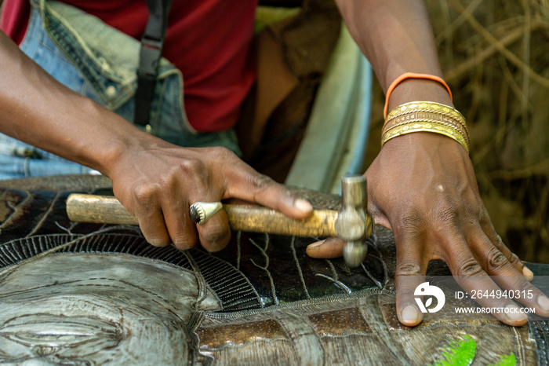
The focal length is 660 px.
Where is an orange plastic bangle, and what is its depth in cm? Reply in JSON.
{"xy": [412, 76], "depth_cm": 57.5}
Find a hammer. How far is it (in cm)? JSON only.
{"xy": [257, 217], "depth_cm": 51.1}
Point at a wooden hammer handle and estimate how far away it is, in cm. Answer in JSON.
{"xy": [234, 214], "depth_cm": 51.5}
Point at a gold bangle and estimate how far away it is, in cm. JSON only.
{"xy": [425, 129], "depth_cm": 53.6}
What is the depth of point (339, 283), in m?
0.52
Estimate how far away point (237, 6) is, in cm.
77.0
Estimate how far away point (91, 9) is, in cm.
68.4
